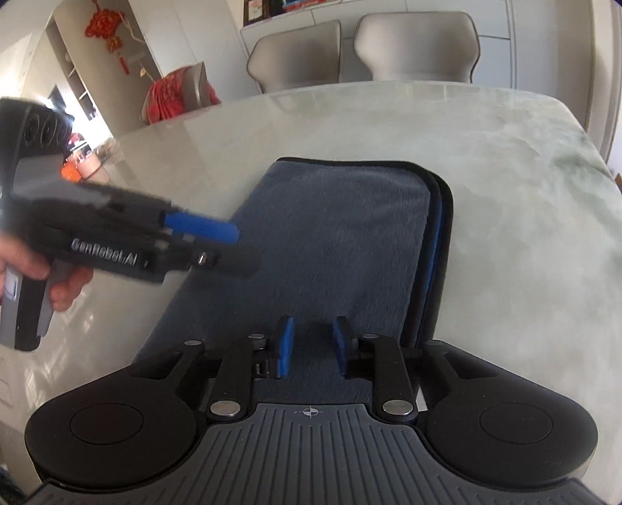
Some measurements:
(1) Give the depth of the spot at pixel <498, 82> relative to the camera.
Solution: Depth: 0.865 m.
(2) Seen from the camera, which is farther off, the spot at pixel <425, 126> or the spot at pixel <319, 371>?
Solution: The farther one is the spot at pixel <425, 126>.
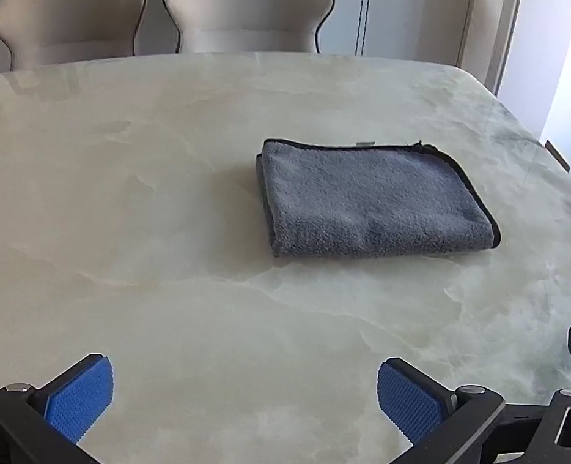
(3) Give the depth of the spot at pixel <412, 297> relative to the camera.
Solution: Depth: 0.341 m.
